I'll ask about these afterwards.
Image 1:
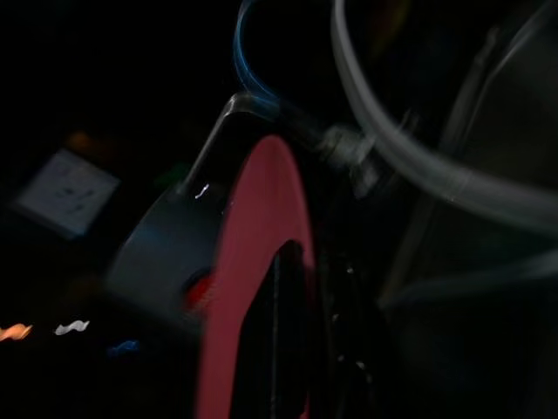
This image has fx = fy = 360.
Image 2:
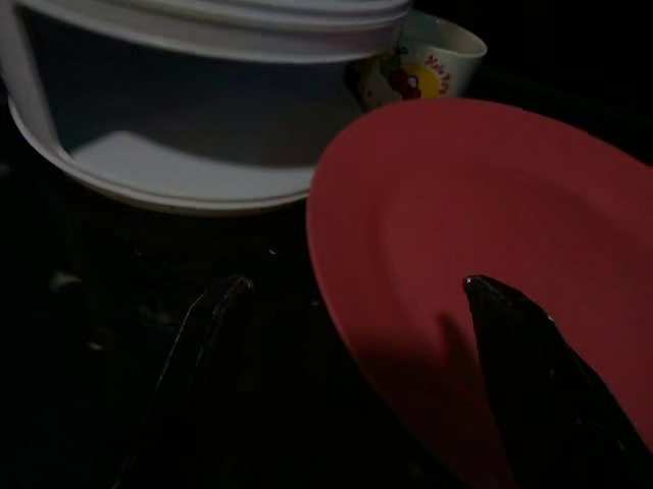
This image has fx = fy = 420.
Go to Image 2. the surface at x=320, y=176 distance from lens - 172 mm.
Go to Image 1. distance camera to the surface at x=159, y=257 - 312 mm.
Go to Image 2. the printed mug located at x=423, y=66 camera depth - 298 mm.
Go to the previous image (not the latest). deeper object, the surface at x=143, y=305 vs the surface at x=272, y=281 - The surface at x=143, y=305.
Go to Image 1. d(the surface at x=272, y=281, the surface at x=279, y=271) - 4 mm.
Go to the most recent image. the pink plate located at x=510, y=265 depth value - 188 mm.
